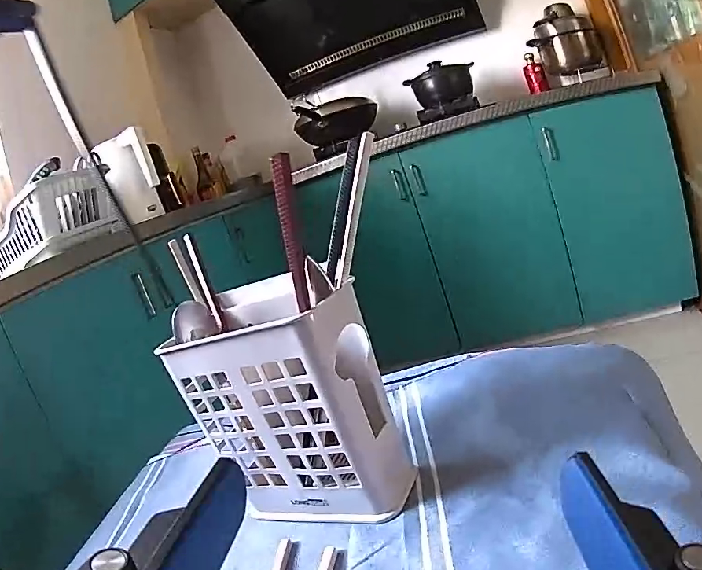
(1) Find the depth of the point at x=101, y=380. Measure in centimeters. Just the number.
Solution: 80.6
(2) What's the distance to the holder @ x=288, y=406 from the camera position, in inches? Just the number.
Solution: 11.6
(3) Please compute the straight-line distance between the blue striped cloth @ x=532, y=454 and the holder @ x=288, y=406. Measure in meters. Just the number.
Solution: 0.169
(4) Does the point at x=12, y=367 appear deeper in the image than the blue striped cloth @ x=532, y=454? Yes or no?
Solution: Yes
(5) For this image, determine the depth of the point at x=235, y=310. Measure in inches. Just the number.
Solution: 14.6
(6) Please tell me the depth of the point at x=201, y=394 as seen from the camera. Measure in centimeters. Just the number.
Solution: 32.2
